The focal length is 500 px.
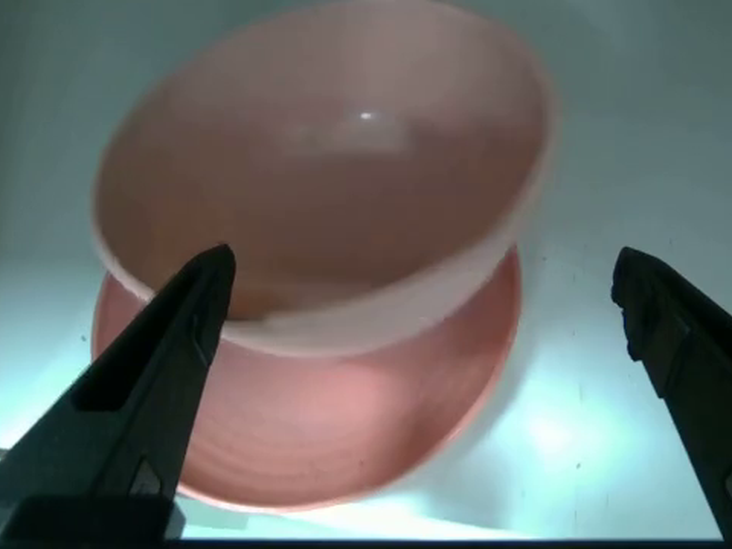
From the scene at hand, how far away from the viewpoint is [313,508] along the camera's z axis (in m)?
0.159

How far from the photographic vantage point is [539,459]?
160mm

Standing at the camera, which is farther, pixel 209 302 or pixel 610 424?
pixel 610 424

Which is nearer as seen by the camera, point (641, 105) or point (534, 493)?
point (534, 493)

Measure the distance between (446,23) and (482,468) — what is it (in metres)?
0.151

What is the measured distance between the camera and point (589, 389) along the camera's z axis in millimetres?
165

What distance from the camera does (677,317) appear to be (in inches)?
3.61

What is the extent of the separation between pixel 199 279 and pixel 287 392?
79 mm

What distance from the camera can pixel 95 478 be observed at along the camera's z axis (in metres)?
0.064

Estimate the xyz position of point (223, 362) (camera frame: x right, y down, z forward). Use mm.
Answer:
(-51, 32, 183)

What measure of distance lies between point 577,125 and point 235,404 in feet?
0.598

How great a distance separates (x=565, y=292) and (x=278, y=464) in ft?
0.390

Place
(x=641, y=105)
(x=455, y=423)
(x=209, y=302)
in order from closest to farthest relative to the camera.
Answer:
(x=209, y=302) < (x=455, y=423) < (x=641, y=105)

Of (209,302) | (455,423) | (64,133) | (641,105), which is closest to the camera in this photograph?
(209,302)

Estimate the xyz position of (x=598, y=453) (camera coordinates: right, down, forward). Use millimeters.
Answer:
(76, 59, 157)

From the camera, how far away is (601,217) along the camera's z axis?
0.192m

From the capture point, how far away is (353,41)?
0.599 feet

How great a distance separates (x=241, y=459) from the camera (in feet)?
0.554

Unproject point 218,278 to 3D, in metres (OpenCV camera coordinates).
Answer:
(-0.032, 0.001, 0.111)

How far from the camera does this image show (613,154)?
0.204m

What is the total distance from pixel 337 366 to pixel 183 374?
0.272ft

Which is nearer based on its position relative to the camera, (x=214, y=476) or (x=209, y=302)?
(x=209, y=302)

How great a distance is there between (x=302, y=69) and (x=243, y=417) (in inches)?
5.05
